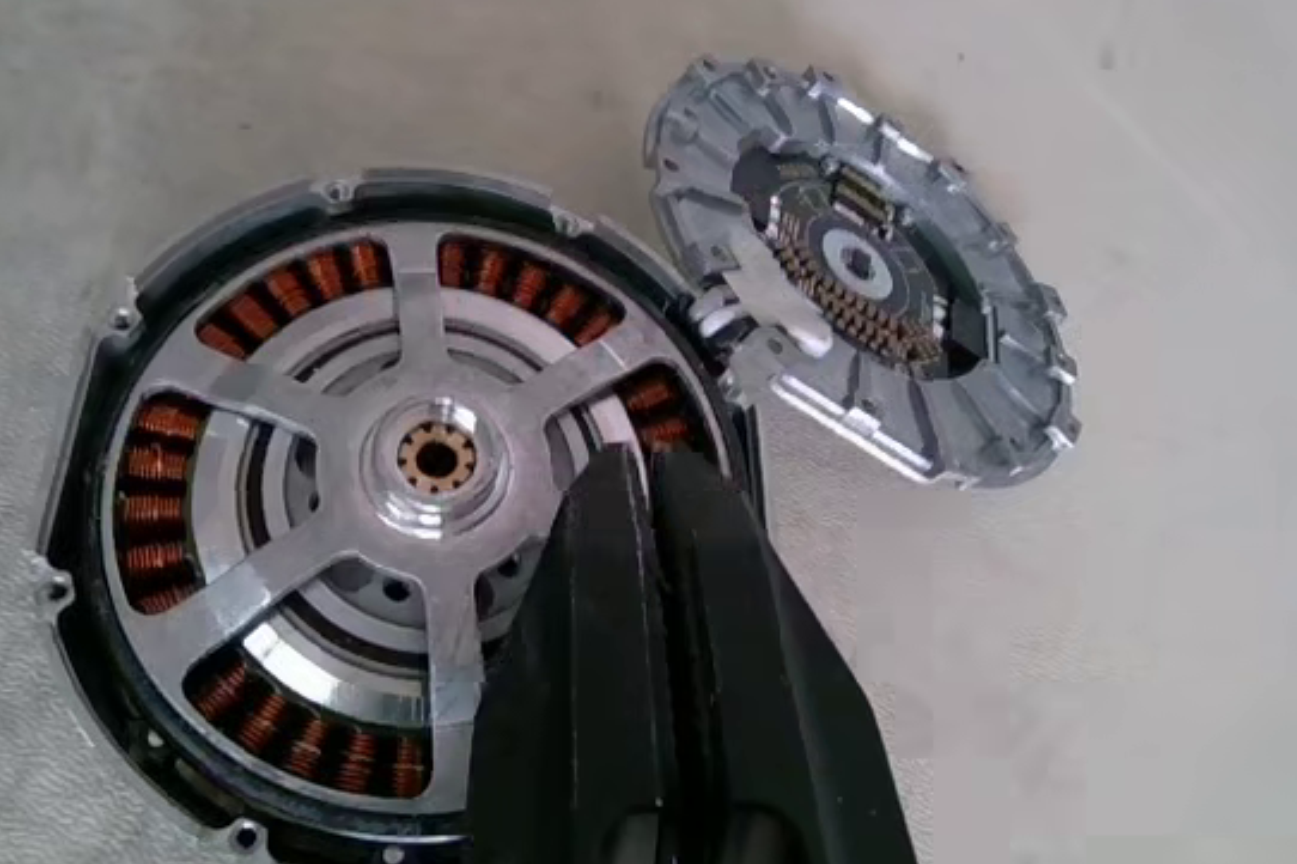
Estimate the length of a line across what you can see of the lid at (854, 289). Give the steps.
Real size ≈ 8.9 cm
Endpoints: (647, 140), (1070, 445)
Size in pixels = √((1070 − 647)² + (445 − 140)²) = 521 px
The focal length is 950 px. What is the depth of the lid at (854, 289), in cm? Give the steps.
Distance from the camera = focal length × real size / size in pixels = 950 × 8.9 / 521 = 16.2 cm
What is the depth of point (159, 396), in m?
0.109
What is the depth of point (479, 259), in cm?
13.8
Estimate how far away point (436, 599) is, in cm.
11.3
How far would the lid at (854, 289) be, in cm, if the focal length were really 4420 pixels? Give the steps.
Distance from the camera = focal length × real size / size in pixels = 4420 × 8.9 / 521 = 75.5 cm
